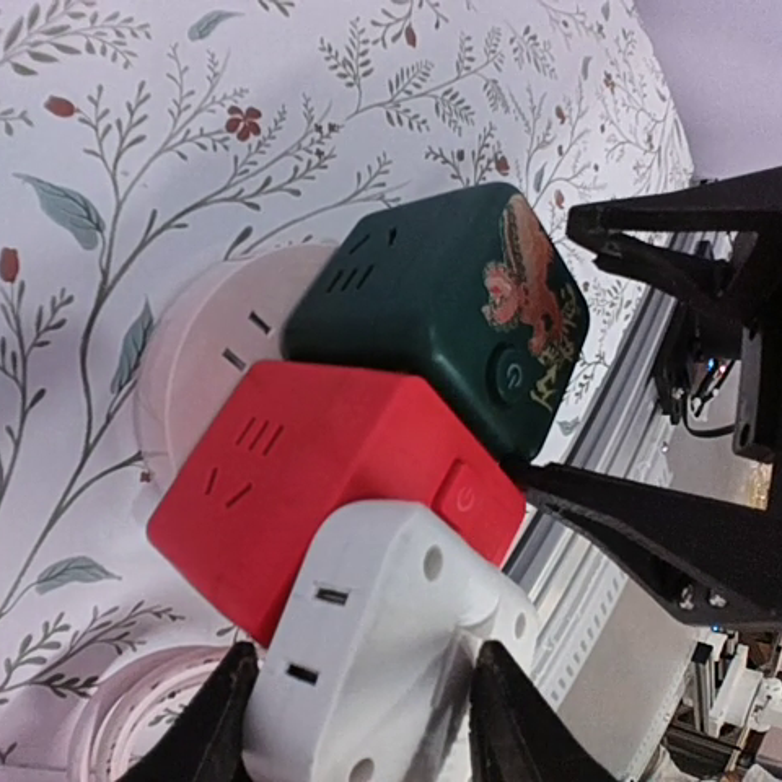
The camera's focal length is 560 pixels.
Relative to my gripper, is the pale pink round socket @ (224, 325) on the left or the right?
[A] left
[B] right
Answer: [A] left
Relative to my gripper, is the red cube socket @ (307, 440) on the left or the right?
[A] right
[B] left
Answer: [B] left
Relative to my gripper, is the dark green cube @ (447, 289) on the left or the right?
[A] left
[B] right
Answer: [B] right
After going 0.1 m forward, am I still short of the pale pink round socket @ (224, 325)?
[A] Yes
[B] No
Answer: [B] No
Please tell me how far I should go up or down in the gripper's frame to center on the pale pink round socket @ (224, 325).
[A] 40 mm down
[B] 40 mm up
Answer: [B] 40 mm up
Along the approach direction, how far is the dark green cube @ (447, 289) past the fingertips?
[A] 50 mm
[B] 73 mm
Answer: [A] 50 mm
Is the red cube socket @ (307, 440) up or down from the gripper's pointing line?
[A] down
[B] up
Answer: [B] up
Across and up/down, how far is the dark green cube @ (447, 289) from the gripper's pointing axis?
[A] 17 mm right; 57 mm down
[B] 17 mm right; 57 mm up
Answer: [B] 17 mm right; 57 mm up
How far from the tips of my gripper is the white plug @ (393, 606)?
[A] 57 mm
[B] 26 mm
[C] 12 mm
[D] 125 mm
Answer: [B] 26 mm
